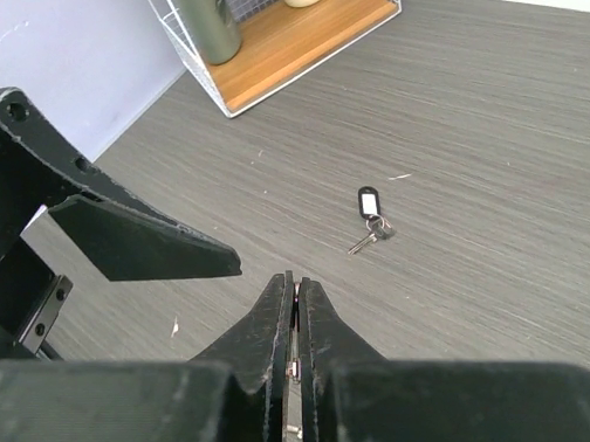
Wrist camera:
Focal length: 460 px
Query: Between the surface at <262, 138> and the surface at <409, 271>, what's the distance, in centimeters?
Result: I get 27.6 cm.
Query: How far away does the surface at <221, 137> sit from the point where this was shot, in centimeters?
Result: I'd estimate 63.2 cm.
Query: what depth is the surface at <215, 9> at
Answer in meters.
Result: I'd estimate 0.651 m.
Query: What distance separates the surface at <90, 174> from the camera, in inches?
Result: I'd estimate 7.9 in.
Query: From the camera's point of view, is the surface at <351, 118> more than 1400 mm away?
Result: No.
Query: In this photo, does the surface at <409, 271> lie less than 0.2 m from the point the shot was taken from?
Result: No.
